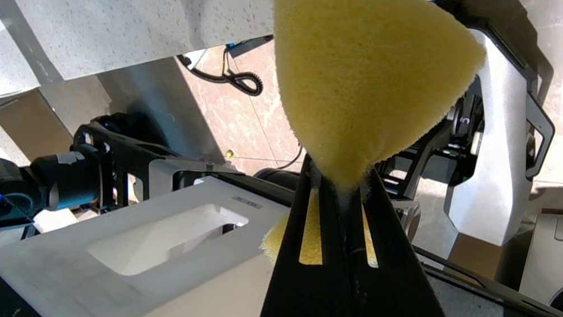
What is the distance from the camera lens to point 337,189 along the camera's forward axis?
0.338 feet

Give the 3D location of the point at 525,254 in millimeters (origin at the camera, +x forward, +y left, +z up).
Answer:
(994, -702, -277)

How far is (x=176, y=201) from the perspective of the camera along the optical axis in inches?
15.77

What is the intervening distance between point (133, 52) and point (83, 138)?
324mm

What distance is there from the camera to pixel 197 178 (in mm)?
492

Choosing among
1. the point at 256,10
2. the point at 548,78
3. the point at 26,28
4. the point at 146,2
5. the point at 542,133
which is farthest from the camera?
the point at 548,78

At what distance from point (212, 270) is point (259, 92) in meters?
1.33

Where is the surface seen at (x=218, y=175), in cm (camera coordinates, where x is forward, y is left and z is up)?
(48.3, 8.2, -2.3)

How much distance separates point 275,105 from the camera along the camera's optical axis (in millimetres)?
1564

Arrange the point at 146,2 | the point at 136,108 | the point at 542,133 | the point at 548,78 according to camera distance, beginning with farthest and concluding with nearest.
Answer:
the point at 136,108
the point at 548,78
the point at 542,133
the point at 146,2

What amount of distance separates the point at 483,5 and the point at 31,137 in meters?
3.42

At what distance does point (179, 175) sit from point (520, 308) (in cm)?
40.5

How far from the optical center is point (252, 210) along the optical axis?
399mm

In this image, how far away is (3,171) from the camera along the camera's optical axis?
0.51 meters

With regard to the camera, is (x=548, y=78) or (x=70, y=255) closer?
(x=70, y=255)

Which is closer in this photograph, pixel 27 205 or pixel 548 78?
pixel 27 205

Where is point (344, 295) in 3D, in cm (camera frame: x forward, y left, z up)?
(7.5, -1.3, -2.9)

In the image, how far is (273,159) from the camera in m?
1.77

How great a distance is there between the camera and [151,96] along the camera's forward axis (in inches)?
84.00

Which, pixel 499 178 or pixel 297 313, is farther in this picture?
pixel 499 178

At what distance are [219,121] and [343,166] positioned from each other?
1806 mm

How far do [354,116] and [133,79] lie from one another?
2.28m

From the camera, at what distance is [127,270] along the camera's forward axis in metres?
0.34
